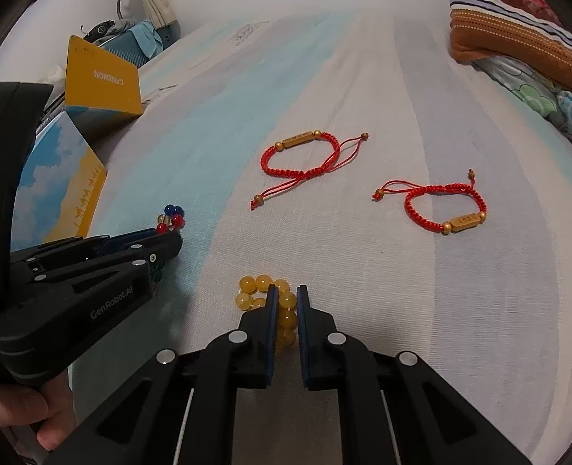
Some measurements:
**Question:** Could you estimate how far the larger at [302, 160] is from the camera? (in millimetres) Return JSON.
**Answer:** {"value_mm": 184}

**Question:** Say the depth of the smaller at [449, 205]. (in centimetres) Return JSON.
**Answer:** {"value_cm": 14.3}

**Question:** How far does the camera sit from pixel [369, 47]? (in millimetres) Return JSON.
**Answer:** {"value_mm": 406}

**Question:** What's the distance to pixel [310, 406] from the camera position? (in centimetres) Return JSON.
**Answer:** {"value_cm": 9.6}

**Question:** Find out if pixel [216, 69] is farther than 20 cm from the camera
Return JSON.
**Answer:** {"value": true}

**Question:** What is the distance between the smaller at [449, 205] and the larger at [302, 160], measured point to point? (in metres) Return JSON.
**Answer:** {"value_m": 0.123}

